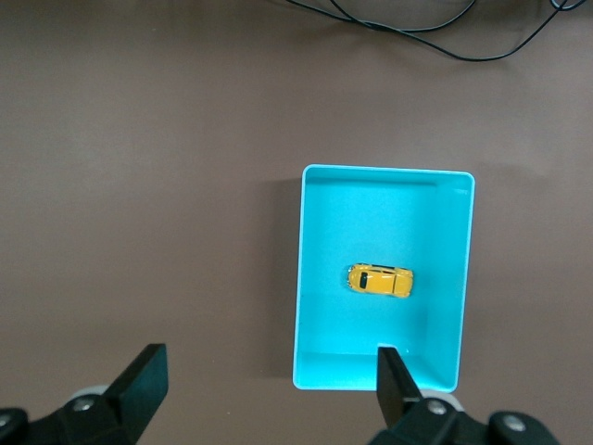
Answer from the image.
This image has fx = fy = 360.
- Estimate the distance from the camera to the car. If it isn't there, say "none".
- 570 mm or so.
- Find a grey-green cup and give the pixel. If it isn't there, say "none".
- none
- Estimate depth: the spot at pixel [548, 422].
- 633 mm.
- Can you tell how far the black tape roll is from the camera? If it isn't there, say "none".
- none
